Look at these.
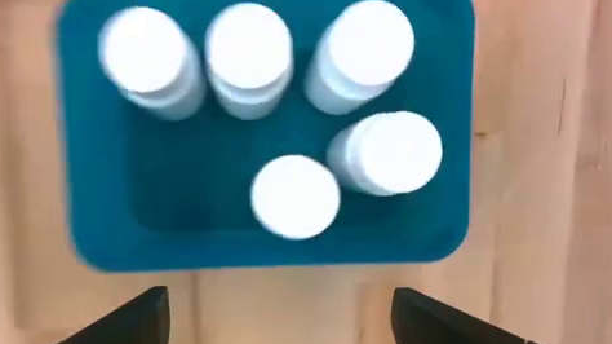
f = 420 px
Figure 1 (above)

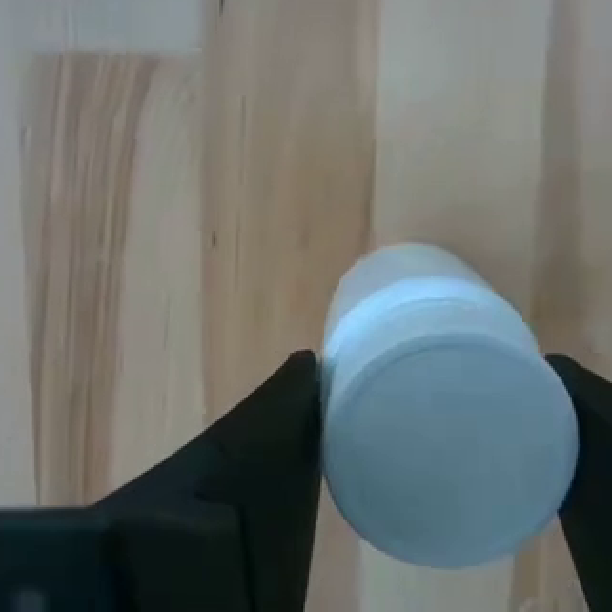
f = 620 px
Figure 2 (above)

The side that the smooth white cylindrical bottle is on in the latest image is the right.
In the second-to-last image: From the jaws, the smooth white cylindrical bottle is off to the left as seen in the photo.
